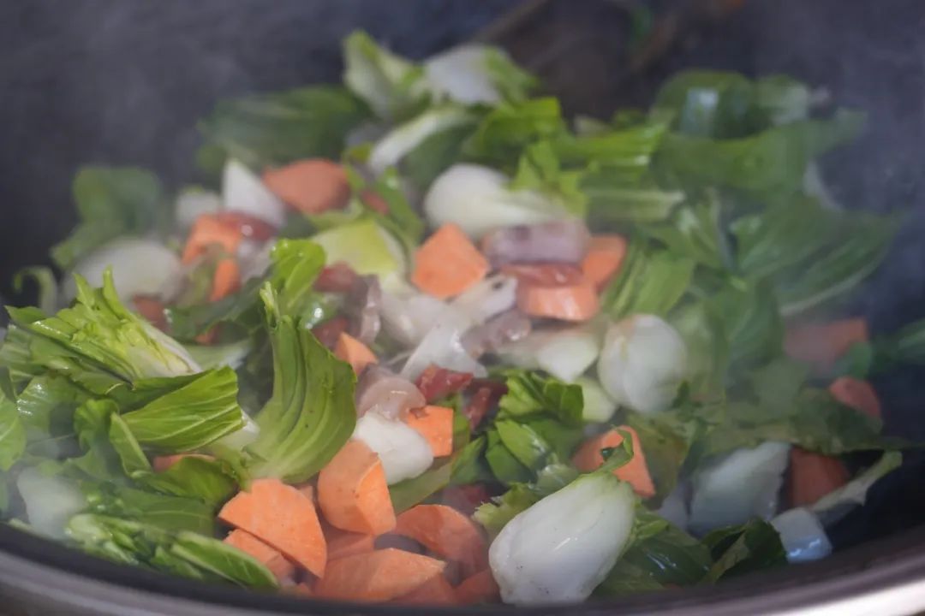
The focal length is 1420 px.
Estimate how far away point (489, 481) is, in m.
0.496
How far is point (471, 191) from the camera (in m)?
0.570
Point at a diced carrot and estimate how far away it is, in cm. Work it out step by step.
Position in the image: (378, 576)
Edge pixels: (315, 584), (445, 565)
Size in pixels = sqrt((445 - 315)^2 + (584 - 565)^2) = 131 px
Physical size ≈ 4.0 cm
Distance from the camera = focal length * physical size / size in pixels = 1420 * 4.0 / 131 = 43.4 cm
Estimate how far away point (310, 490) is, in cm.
45.7
